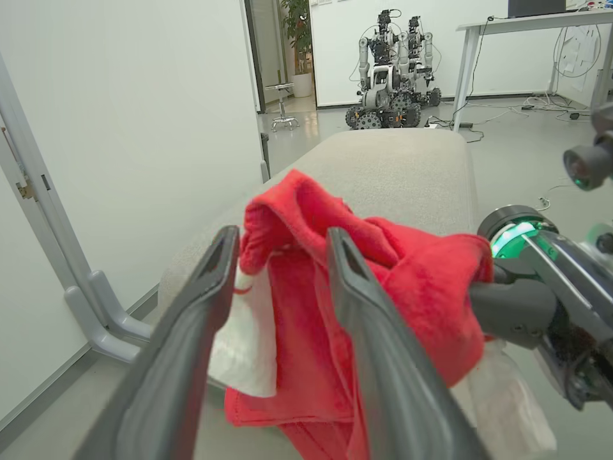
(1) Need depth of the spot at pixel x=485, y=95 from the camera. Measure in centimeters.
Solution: 339.6 centimeters
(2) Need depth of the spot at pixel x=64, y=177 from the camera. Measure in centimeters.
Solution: 64.9 centimeters
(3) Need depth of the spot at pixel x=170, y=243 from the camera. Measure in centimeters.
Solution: 98.4 centimeters
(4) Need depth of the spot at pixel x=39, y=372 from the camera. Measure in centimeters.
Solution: 63.3 centimeters
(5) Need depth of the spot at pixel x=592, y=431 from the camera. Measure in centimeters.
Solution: 59.5 centimeters
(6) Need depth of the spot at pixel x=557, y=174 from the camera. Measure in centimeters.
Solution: 162.7 centimeters
